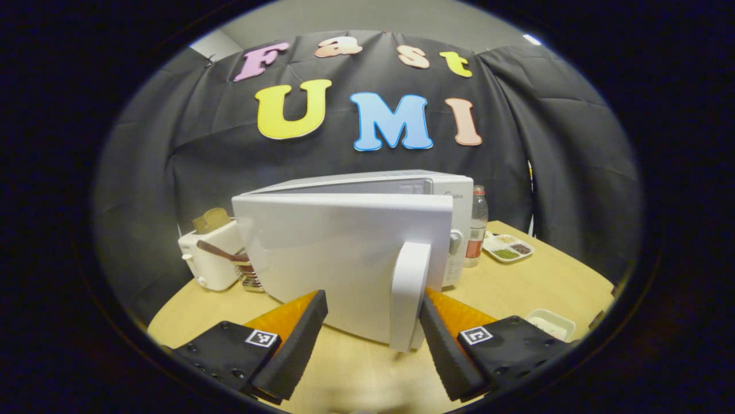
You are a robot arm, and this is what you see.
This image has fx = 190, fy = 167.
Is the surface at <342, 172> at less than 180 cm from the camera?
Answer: Yep.
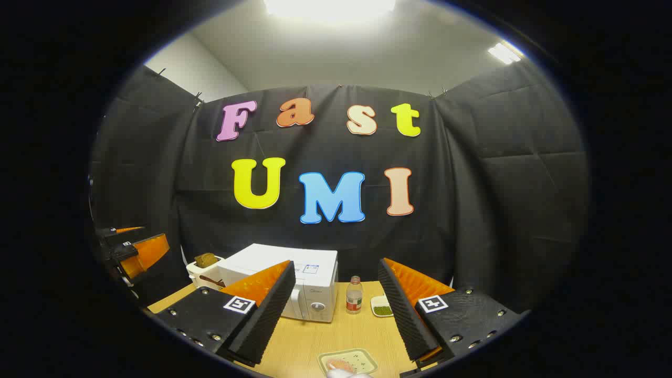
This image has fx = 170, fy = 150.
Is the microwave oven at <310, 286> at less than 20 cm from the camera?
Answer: Nope.
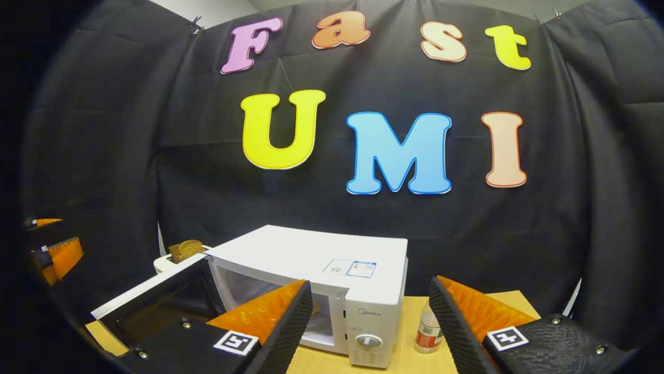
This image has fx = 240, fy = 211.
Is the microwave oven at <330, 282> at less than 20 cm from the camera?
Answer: Nope.
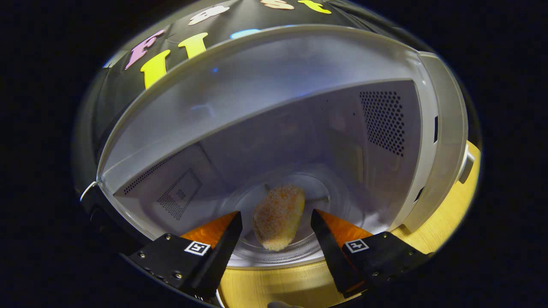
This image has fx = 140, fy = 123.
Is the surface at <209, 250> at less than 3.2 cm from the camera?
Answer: Nope.
